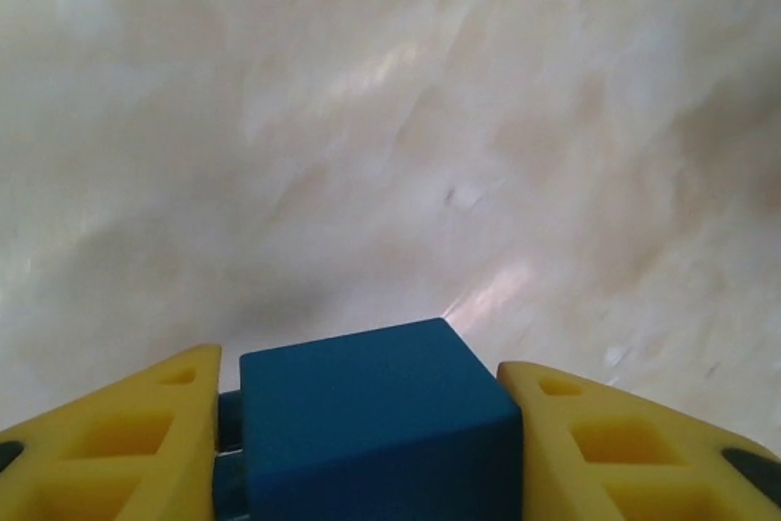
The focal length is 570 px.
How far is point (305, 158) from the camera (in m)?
0.14
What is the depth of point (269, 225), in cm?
13.8
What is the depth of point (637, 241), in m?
0.17
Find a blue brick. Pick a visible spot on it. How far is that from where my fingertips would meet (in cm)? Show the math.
Where the fingertips would meet: at (370, 387), depth ≈ 9.4 cm
Blue brick: at (379, 424), depth ≈ 7.5 cm
Forward = object depth − fingertip depth = 7.5 − 9.4 = -1.9 cm
Right of the fingertips ≈ 0.1 cm
Down from the fingertips ≈ -0.2 cm
Distance = √(forward² + right² + down²) = √((-1.9)² + 0.1² + (-0.2)²) = 1.9 cm
